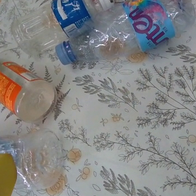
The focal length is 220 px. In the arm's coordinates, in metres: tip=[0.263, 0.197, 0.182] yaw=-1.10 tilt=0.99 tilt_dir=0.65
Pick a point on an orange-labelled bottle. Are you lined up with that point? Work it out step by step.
Orange-labelled bottle: at (16, 90)
Going straight down, the gripper lands at: (164, 189)
Gap right in the picture ≈ -0.159 m
Gap up in the picture ≈ 0.108 m
Picture right, in the arm's axes = (cos(yaw), sin(yaw)) = (cos(-1.10), sin(-1.10)) = (0.454, -0.891)
Picture up, in the arm's axes = (-sin(yaw), cos(yaw)) = (0.891, 0.454)
Move = gap right × picture right + gap up × picture up = -0.159 × (0.454, -0.891) + 0.108 × (0.891, 0.454) = (0.024, 0.191) m
Goal = tip + move = (0.263, 0.197) + (0.024, 0.191) = (0.287, 0.388) m
Length of the move = √(0.024² + 0.191²) = 0.193 m
Lined up (within 0.02 m)? 0.193 ≥ 0.02, so no
